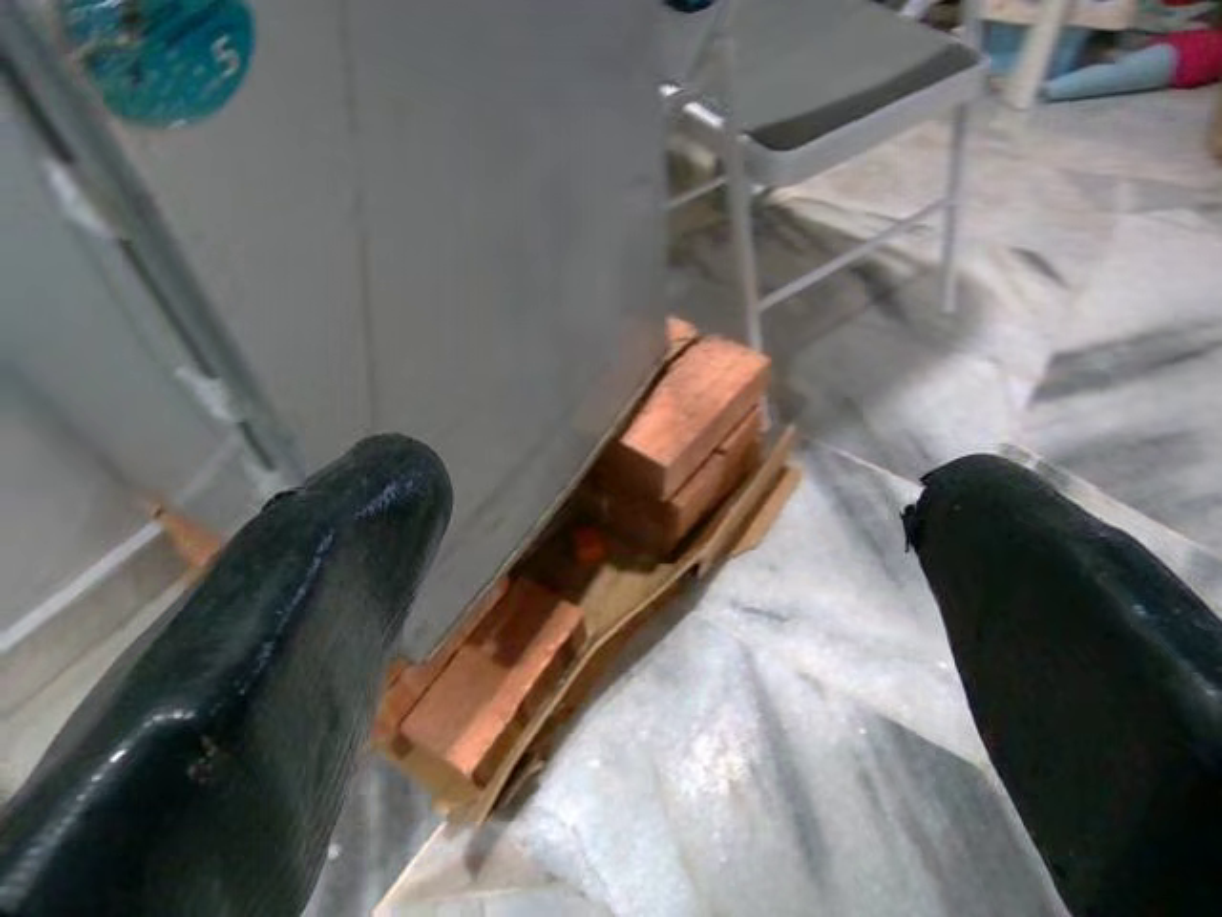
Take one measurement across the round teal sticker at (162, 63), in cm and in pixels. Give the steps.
Actual span: about 6.3 cm
Edges: (79, 63), (251, 63)
Apparent span = 251 - 79 = 172 px
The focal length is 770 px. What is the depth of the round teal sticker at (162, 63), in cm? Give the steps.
Distance from the camera = focal length * actual span / apparent span = 770 * 6.3 / 172 = 28.2 cm
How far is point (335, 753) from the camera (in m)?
0.073
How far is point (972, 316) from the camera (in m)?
1.159
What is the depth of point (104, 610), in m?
0.865
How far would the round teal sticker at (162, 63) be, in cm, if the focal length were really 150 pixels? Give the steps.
Distance from the camera = focal length * actual span / apparent span = 150 * 6.3 / 172 = 5.5 cm
